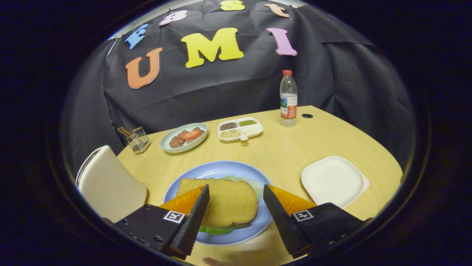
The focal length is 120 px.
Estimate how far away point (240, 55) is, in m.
0.56
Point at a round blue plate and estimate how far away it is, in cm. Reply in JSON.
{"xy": [206, 173], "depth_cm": 24.5}
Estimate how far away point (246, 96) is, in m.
0.69
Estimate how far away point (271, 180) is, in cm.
21.9
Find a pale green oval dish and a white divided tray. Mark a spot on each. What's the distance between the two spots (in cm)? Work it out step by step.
Pale green oval dish: at (166, 142), depth ≈ 42.0 cm
White divided tray: at (254, 130), depth ≈ 41.4 cm
Offset in the image plane ≈ 35.8 cm
Depth offset = 42.0 − 41.4 = 0.6 cm
Total distance = √(offset in the image plane² + depth offset²) = √(35.8² + 0.6²) = 35.8 cm
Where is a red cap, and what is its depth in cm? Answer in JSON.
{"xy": [287, 73], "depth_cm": 32.2}
